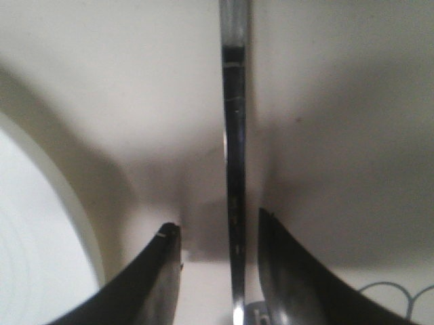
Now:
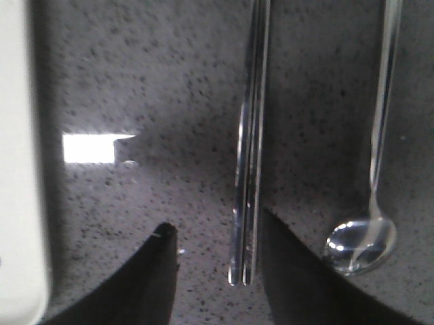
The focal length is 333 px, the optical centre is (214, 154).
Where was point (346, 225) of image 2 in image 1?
out of view
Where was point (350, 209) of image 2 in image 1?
out of view
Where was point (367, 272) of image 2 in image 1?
out of view
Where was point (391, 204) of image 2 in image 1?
out of view
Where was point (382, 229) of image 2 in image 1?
out of view
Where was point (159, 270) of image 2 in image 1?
on the gripper
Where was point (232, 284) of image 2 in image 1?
out of view
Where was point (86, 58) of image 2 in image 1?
out of view
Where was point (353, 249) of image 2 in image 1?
out of view
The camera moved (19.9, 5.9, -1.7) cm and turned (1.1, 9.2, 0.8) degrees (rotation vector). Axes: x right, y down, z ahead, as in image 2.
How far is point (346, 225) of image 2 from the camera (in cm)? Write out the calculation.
In image 1: out of view, so can't triangulate
Depth by eye ~ 17.9 cm
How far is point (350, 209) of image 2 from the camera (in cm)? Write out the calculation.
In image 1: out of view, so can't triangulate
Depth by eye ~ 17.7 cm
